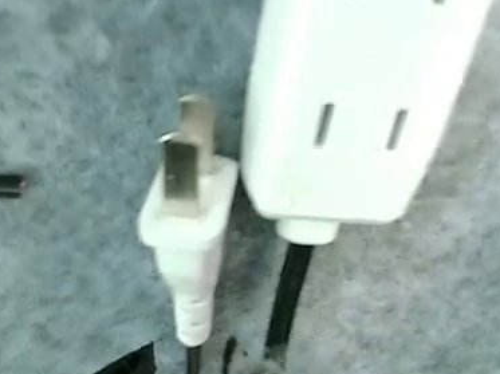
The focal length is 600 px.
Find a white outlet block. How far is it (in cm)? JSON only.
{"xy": [357, 75], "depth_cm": 8.7}
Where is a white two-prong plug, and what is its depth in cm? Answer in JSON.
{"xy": [188, 217], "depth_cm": 9.9}
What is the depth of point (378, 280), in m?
0.13
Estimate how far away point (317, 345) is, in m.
0.14
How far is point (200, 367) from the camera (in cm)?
14.4
